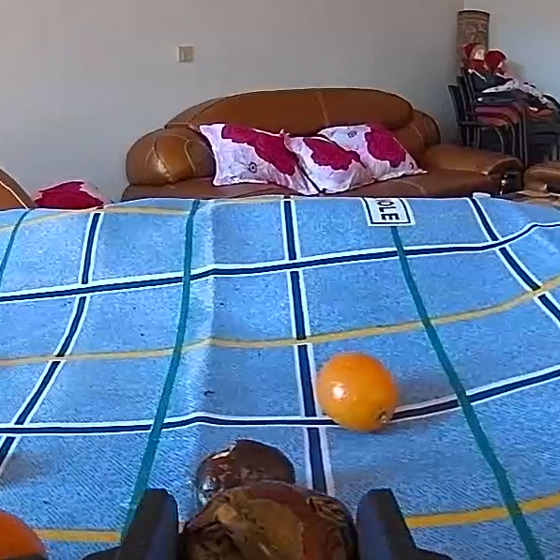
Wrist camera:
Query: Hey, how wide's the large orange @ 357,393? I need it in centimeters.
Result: around 4.0 centimeters
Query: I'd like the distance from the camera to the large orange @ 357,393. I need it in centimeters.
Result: around 26.2 centimeters
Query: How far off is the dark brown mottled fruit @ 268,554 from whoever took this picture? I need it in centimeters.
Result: around 11.0 centimeters
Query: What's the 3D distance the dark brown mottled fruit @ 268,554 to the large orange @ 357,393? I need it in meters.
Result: around 0.159 meters
